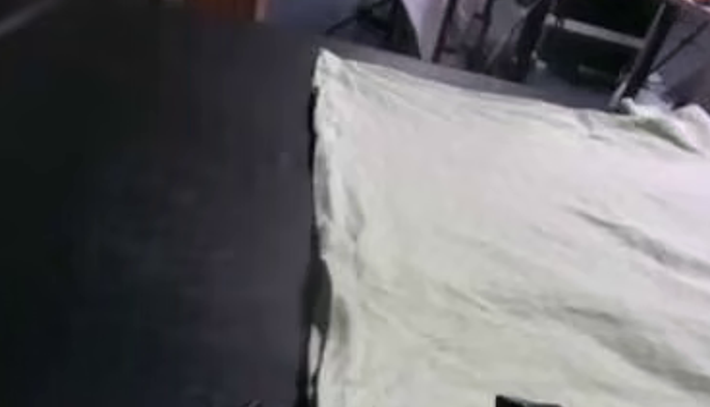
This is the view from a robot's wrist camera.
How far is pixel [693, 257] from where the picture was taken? About 421mm from the camera.
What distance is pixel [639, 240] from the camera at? Looks like 429mm.
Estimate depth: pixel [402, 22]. About 3515mm.
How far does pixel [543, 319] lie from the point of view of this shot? It's about 320mm away.
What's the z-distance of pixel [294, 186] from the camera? Somewhere near 394mm.
